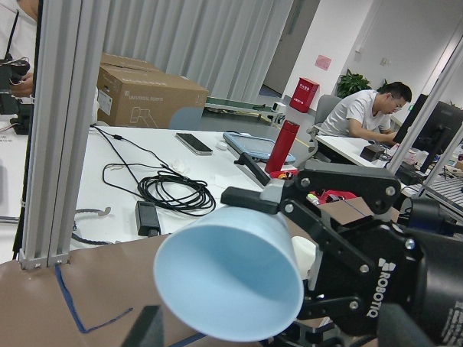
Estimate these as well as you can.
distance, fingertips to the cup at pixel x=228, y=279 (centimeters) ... 8
